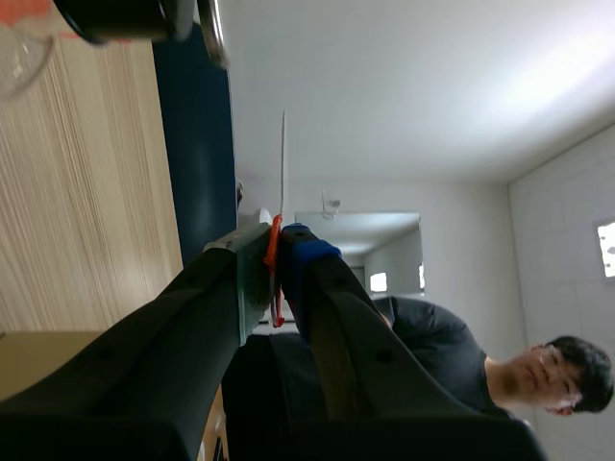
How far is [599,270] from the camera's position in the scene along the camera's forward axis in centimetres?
201.5

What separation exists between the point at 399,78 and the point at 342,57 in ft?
0.93

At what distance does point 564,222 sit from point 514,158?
1.607 ft

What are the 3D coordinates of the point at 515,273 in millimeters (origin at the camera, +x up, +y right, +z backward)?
(-330, 1483, -2734)

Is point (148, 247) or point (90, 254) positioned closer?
point (90, 254)

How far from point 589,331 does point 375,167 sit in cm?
158.7

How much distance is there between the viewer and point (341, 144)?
2.25 meters

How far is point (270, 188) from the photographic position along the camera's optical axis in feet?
9.49

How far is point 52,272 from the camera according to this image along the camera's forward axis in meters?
0.26

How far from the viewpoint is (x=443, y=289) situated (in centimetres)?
273.9

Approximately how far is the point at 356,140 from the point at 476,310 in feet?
5.03

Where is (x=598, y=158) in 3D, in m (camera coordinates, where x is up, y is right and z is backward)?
(0.375, 1.542, -2.007)

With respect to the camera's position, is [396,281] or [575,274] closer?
[575,274]

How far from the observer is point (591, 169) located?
2.05 m

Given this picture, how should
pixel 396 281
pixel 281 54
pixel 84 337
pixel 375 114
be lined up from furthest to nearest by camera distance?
pixel 396 281 > pixel 375 114 > pixel 281 54 > pixel 84 337

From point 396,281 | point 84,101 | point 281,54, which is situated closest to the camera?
point 84,101

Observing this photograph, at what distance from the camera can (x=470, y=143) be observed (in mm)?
2183

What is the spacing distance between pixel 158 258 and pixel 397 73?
1.40 m

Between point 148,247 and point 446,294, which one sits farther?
point 446,294

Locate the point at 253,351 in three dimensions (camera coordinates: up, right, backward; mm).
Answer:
(-328, -159, -1002)

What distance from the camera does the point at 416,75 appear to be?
1574 mm

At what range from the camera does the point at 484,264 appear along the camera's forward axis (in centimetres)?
275.6

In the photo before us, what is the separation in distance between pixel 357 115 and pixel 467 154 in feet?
2.81
